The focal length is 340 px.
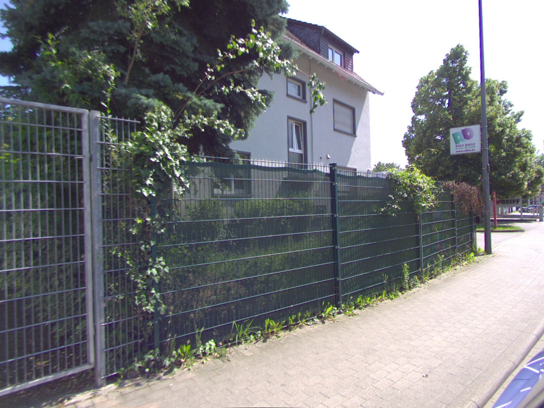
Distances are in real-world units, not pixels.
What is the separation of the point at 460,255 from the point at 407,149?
20230 millimetres

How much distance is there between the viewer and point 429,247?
21.5 ft

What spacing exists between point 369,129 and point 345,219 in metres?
15.0

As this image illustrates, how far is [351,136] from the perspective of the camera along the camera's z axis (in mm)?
16870

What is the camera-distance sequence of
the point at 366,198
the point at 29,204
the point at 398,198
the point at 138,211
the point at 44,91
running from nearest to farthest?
the point at 29,204
the point at 138,211
the point at 44,91
the point at 366,198
the point at 398,198

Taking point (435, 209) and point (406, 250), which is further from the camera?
point (435, 209)

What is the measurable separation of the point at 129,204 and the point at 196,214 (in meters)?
0.60

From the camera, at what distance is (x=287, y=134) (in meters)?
13.0

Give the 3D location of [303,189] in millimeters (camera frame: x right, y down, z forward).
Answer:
(376, -169, 4114)

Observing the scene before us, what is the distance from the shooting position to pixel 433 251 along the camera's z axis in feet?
22.0

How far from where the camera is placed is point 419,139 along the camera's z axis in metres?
23.3

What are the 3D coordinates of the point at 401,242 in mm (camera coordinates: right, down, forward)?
(2142, 618, 5654)

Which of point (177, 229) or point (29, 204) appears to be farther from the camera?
point (177, 229)

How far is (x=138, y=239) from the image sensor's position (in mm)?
2919

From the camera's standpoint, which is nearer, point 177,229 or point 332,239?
point 177,229

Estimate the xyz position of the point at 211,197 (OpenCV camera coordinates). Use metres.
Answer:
(-0.60, -0.06, 3.33)

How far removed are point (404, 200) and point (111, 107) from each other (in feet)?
15.3

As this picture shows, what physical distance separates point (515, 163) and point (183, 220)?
2511 centimetres

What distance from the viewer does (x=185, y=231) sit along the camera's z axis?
315cm

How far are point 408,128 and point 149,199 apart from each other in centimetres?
2649

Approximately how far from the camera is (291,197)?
156 inches

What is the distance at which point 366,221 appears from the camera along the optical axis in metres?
4.99

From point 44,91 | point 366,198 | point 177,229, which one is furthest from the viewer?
point 366,198
